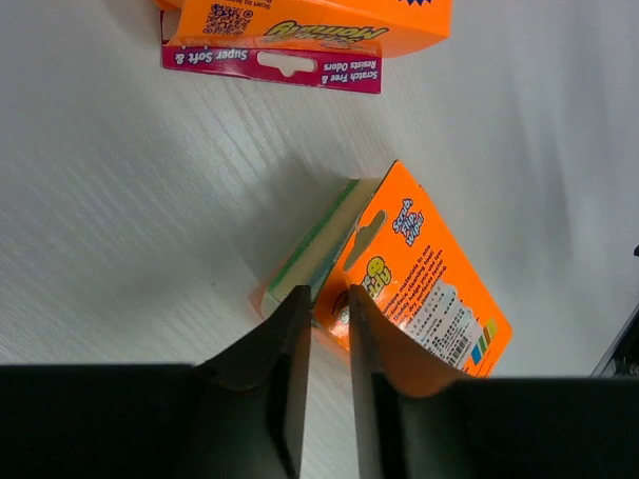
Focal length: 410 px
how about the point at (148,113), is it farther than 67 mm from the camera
Yep.
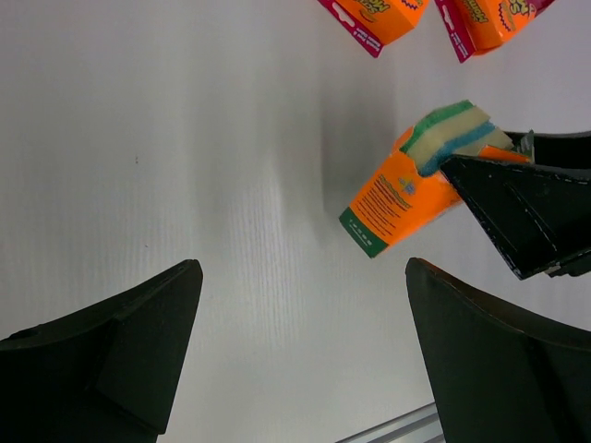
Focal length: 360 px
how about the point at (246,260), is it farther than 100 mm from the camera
Yep.
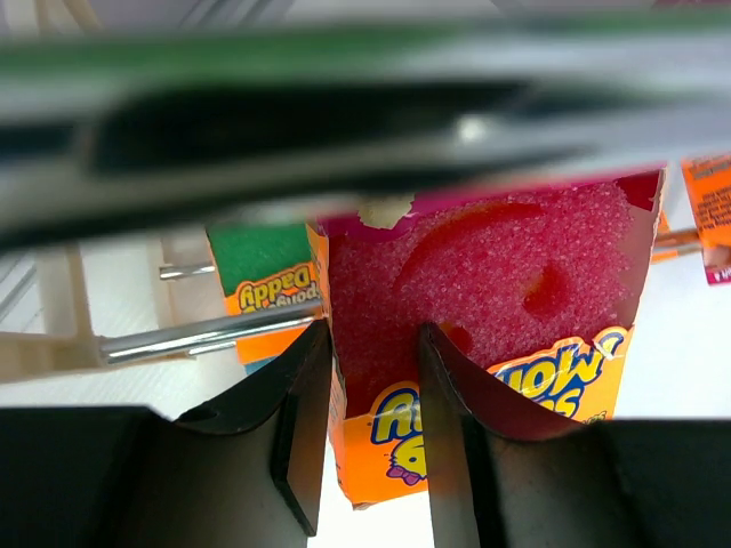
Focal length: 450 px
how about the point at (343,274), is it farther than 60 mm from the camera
Yep.
